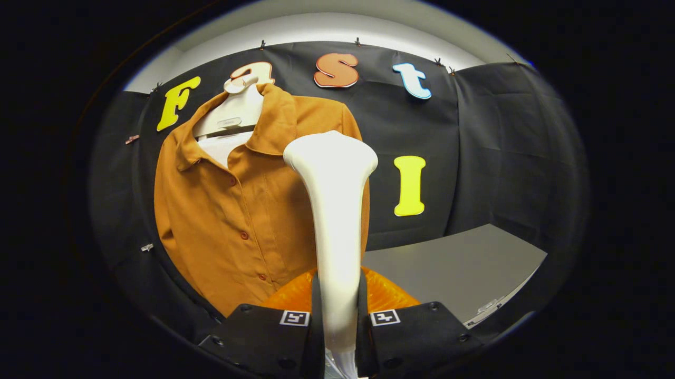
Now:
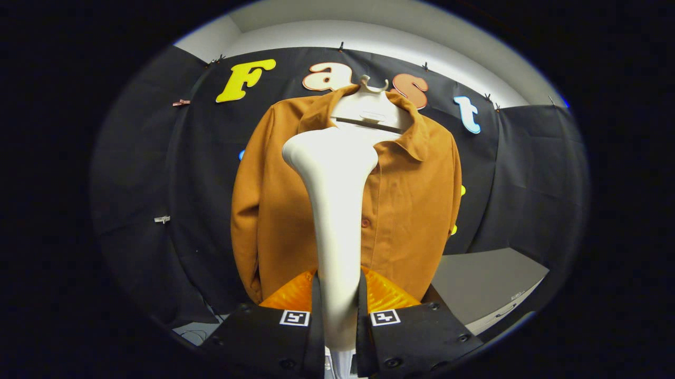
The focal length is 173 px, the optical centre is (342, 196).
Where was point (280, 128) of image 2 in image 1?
[167, 161]
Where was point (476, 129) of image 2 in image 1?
[426, 94]
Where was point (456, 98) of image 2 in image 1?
[397, 66]
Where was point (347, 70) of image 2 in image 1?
[267, 66]
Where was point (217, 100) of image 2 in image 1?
[158, 129]
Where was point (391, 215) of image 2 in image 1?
[267, 224]
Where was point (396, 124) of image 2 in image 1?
[257, 120]
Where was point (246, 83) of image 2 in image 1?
[177, 106]
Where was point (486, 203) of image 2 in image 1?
[455, 174]
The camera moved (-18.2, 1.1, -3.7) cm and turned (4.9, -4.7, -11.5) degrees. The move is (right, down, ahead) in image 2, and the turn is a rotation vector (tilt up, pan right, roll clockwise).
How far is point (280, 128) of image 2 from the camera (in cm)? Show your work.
In image 1: (167, 161)
Lens distortion: too large to triangulate
Depth by eye ≈ 25.6 cm
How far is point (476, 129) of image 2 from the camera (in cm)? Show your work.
In image 1: (426, 94)
Lens distortion: too large to triangulate
Depth by eye ≈ 65.4 cm
